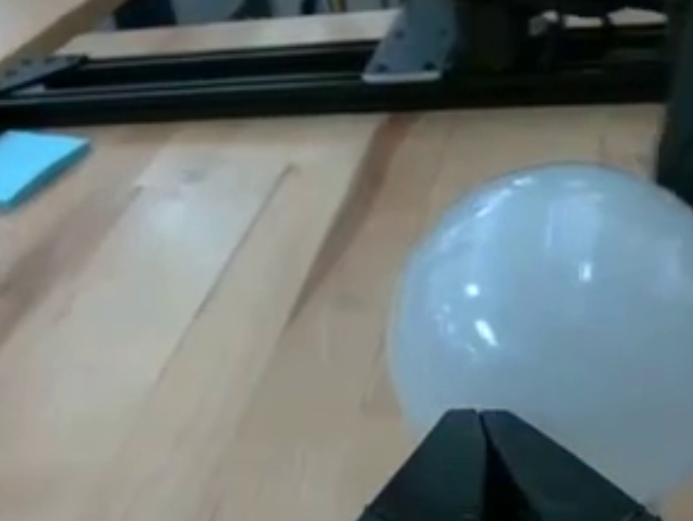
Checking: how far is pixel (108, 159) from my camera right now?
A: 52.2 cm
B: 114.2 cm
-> A
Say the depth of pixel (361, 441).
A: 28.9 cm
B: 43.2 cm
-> A
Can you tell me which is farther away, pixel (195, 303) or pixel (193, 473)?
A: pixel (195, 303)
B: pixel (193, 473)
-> A
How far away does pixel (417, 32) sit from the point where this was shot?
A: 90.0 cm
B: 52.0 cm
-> B
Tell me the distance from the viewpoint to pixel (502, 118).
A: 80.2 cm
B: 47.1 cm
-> B
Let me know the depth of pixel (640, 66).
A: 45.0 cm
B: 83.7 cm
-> A
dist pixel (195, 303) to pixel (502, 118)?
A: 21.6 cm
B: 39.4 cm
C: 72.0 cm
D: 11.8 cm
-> A
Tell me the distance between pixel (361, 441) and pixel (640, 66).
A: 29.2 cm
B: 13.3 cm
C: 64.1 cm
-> A
